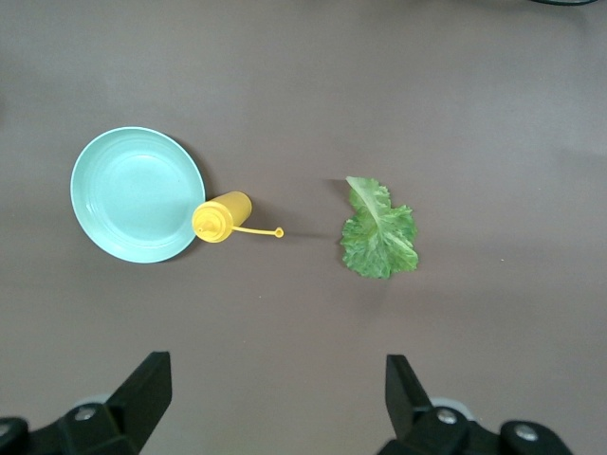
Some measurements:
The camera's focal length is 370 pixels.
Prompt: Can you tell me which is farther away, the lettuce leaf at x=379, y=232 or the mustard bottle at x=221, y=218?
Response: The lettuce leaf.

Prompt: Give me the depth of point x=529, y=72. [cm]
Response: 50.5 centimetres.

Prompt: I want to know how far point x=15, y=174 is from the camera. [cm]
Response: 55.4 centimetres.

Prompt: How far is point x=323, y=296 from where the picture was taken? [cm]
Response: 57.9 centimetres.

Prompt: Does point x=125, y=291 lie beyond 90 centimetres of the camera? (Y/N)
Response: N.

